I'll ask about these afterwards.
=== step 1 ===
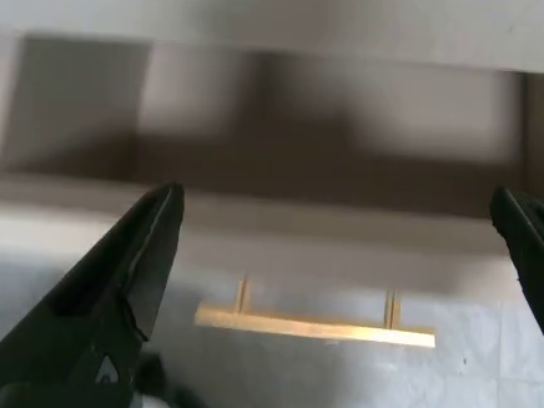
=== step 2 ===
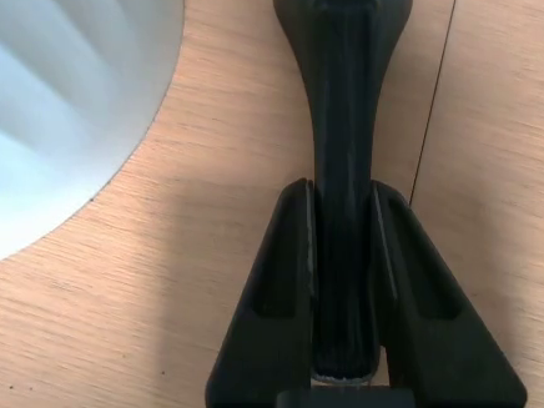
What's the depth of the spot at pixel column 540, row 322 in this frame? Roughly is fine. roughly 137 mm
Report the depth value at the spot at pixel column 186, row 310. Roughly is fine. roughly 138 mm
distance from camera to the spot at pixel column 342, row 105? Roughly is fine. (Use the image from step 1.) roughly 372 mm
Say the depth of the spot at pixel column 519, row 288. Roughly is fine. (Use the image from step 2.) roughly 140 mm
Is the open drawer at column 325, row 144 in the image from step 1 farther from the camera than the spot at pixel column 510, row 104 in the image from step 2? yep
